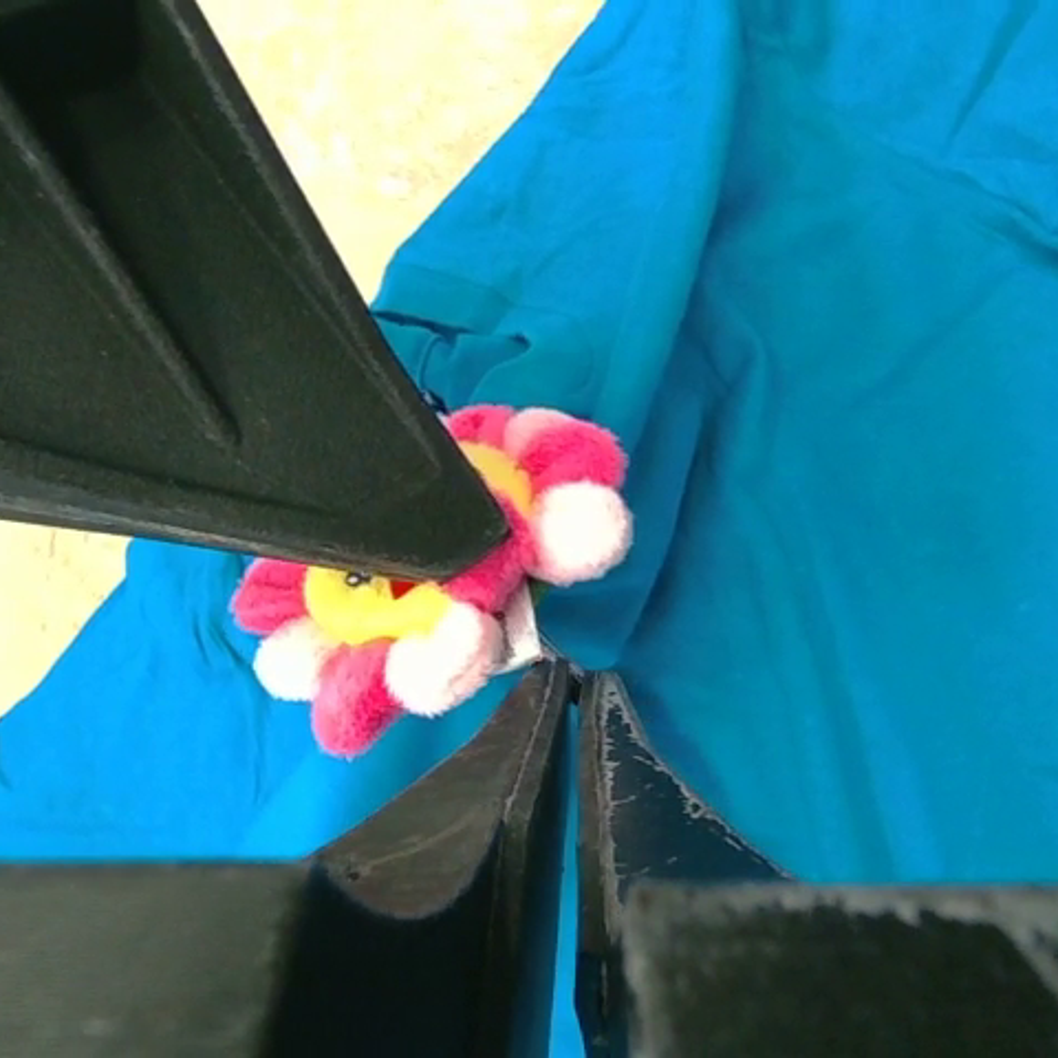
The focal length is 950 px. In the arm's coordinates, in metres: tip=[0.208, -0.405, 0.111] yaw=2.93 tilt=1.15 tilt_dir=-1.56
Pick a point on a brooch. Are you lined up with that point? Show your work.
Brooch: pixel (378, 611)
Spot straight below the gripper: (575, 690)
Error right in the image ≈ -0.017 m
Error up in the image ≈ 0.009 m
Image right, in the arm's axes = (cos(yaw), sin(yaw)) = (cos(2.93), sin(2.93)) = (-0.978, 0.210)
Image up, in the arm's axes = (-sin(yaw), cos(yaw)) = (-0.210, -0.978)
Move = error right × image right + error up × image up = -0.017 × (-0.978, 0.210) + 0.009 × (-0.210, -0.978) = (0.015, -0.012) m
New position = tip + move = (0.208, -0.405) + (0.015, -0.012) = (0.223, -0.417) m
Distance to move = √(0.015² + (-0.012)²) = 0.019 m
Lined up (within 0.02 m)? 0.019 < 0.02, so yes
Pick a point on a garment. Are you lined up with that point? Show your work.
Garment: pixel (999, 552)
Spot straight below the gripper: (575, 690)
Error right in the image ≈ 0.056 m
Error up in the image ≈ 0.039 m
Image right, in the arm's axes = (cos(yaw), sin(yaw)) = (cos(2.93), sin(2.93)) = (-0.978, 0.210)
Image up, in the arm's axes = (-sin(yaw), cos(yaw)) = (-0.210, -0.978)
Move = error right × image right + error up × image up = 0.056 × (-0.978, 0.210) + 0.039 × (-0.210, -0.978) = (-0.063, -0.026) m
New position = tip + move = (0.208, -0.405) + (-0.063, -0.026) = (0.145, -0.431) m
Distance to move = √((-0.063)² + (-0.026)²) = 0.068 m
Lined up (within 0.02 m)? 0.068 ≥ 0.02, so no
